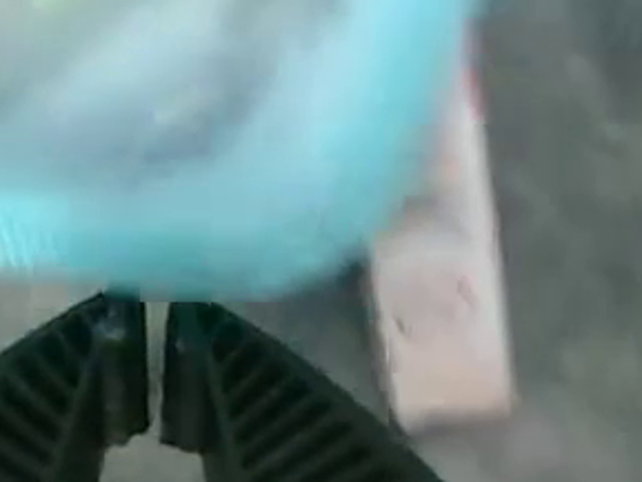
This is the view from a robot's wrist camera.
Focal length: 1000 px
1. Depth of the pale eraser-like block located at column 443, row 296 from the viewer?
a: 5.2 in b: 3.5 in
a
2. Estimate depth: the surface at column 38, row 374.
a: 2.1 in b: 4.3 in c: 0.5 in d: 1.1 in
b
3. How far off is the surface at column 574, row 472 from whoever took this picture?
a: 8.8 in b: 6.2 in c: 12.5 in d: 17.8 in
b
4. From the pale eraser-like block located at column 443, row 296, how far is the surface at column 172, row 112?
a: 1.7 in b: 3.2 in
a
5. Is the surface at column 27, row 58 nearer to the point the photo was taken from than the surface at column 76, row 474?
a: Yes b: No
b
